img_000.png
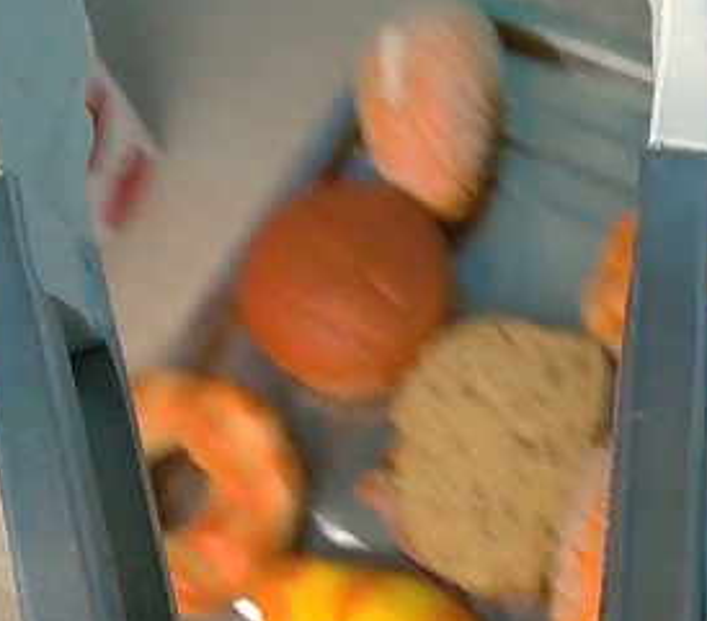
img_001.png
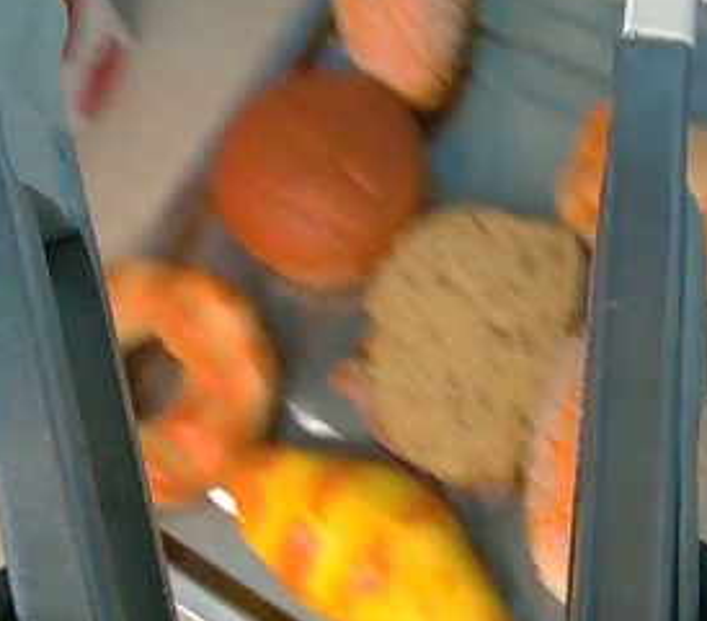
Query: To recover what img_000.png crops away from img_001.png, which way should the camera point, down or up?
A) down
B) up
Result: A) down
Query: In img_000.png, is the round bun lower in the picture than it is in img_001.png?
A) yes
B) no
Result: A) yes
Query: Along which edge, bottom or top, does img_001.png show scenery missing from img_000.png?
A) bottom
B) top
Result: A) bottom
